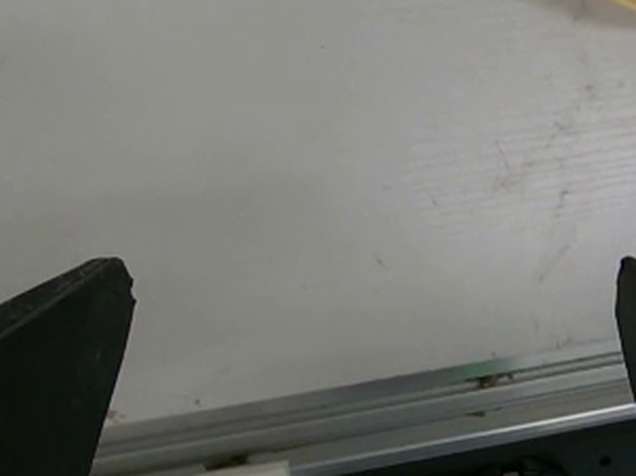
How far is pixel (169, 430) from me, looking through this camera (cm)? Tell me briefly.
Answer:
Seen from the camera, pixel (169, 430) lies at a depth of 39.4 centimetres.
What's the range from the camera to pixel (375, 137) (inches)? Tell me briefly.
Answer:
Seen from the camera, pixel (375, 137) lies at a depth of 13.2 inches.
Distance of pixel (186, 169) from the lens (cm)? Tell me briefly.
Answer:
Relative to the camera, pixel (186, 169) sits at a depth of 33.7 centimetres.
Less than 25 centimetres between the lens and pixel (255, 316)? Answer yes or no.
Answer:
No.
